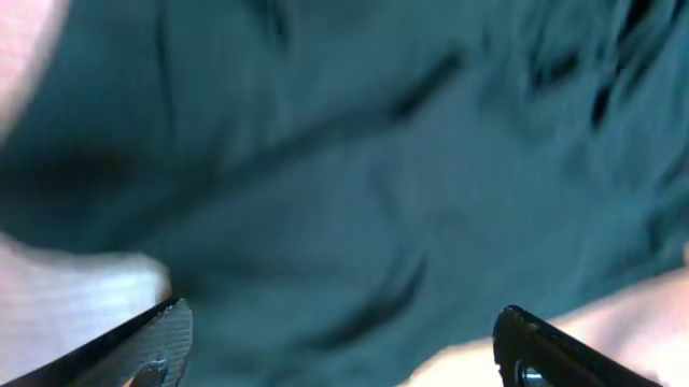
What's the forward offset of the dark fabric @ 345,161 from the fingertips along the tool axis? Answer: about 15.3 cm
